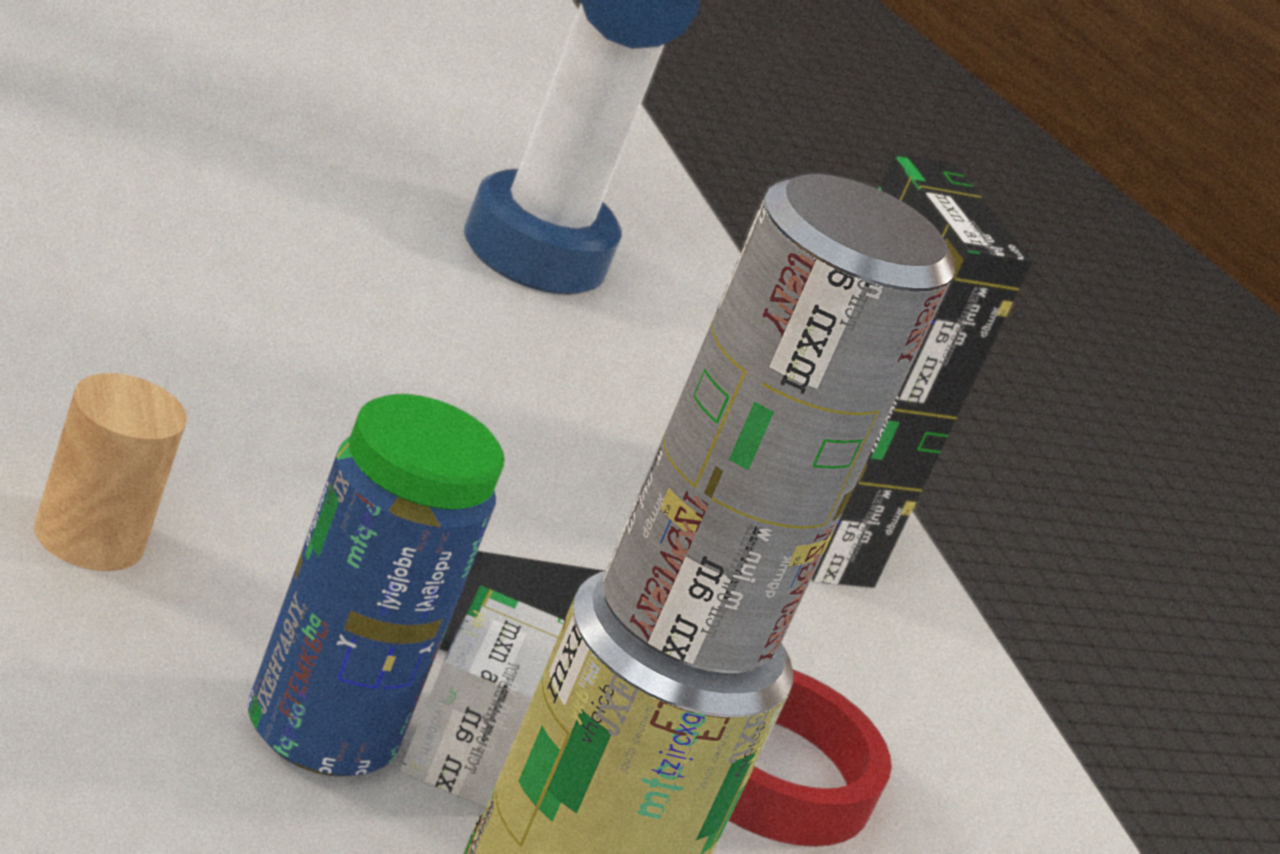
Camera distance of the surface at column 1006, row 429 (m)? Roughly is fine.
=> approx. 3.2 m
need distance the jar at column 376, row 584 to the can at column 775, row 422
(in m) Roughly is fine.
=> approx. 0.4 m
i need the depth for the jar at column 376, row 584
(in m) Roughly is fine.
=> approx. 1.1 m
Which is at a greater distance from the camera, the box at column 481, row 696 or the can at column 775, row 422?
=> the box
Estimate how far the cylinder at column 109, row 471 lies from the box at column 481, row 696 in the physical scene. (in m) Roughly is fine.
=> approx. 0.2 m
